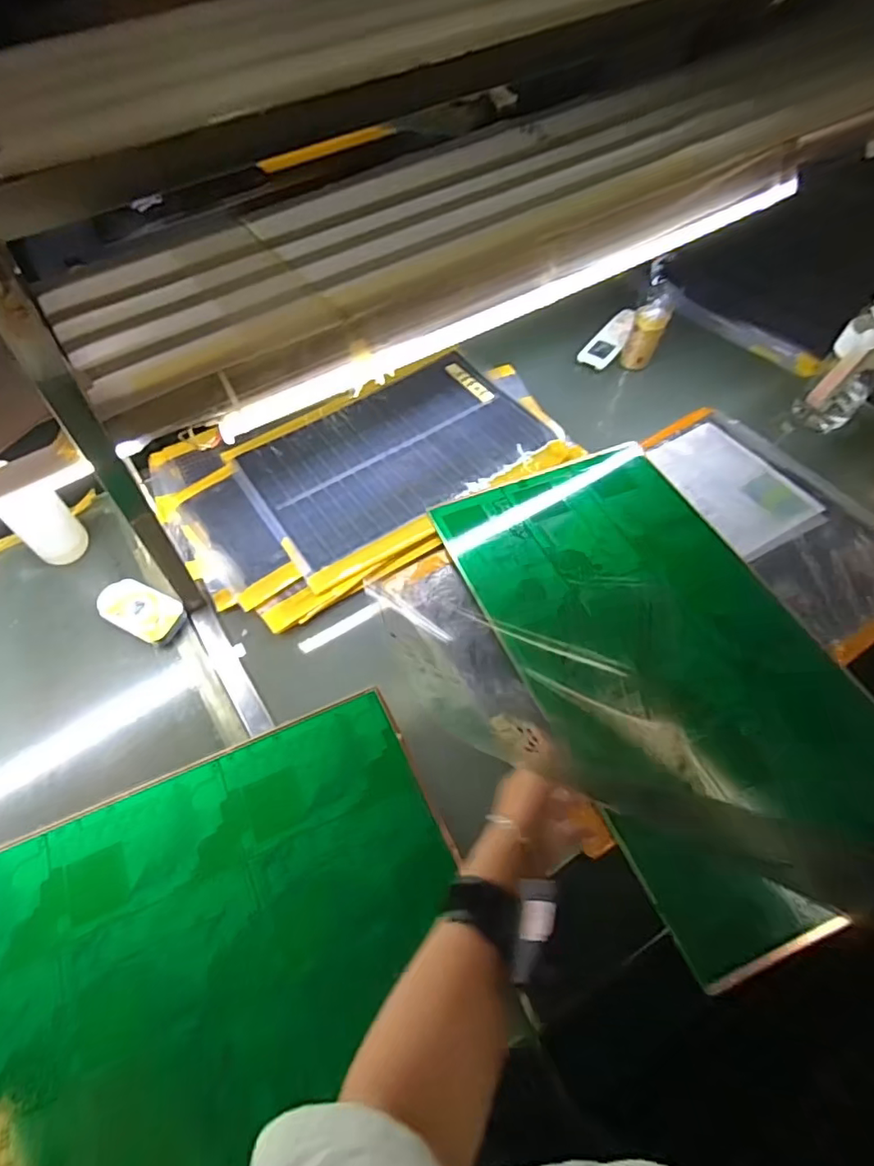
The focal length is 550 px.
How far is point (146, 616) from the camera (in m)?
0.718
